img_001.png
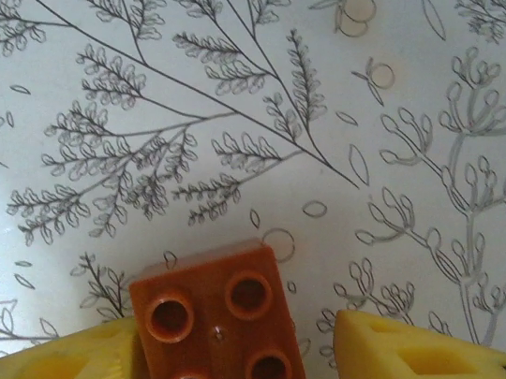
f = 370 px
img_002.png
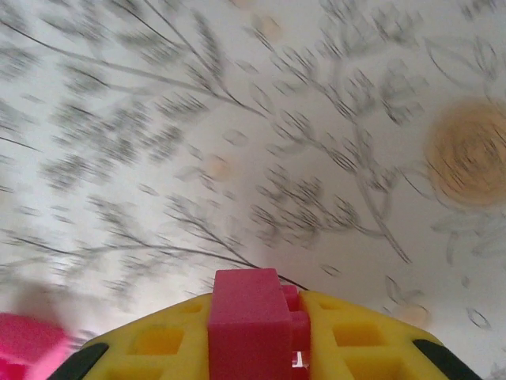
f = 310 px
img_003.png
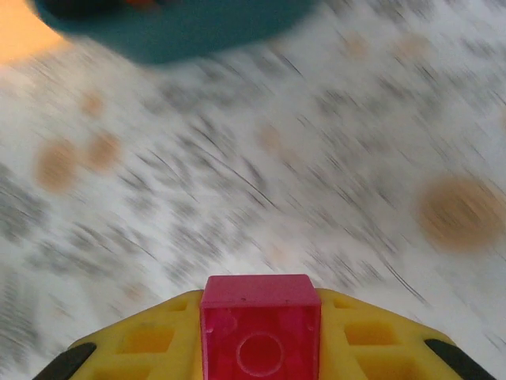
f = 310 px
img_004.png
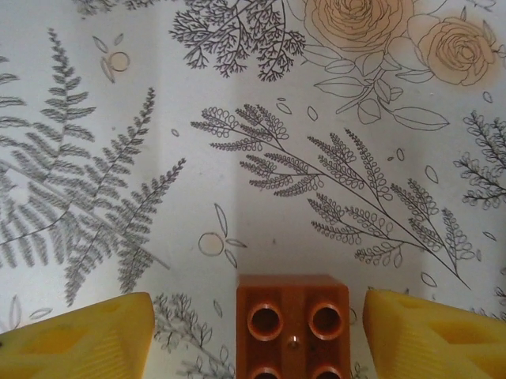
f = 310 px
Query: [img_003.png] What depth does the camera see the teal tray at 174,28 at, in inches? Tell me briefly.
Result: Roughly 5.8 inches from the viewpoint.
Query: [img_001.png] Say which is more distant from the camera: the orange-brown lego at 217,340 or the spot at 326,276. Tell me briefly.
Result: The spot at 326,276, by depth.
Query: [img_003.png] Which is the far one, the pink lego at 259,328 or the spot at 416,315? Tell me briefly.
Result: It would be the spot at 416,315.
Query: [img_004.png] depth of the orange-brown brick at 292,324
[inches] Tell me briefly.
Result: Depth: 3.3 inches.
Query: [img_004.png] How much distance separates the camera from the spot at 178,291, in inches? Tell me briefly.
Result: The camera is 4.1 inches from the spot at 178,291.
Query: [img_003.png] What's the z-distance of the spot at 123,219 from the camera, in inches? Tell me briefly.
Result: Depth: 8.1 inches.
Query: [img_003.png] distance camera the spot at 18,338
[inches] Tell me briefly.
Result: Its depth is about 8.7 inches.
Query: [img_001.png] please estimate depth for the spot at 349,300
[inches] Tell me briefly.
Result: Its depth is about 3.9 inches.
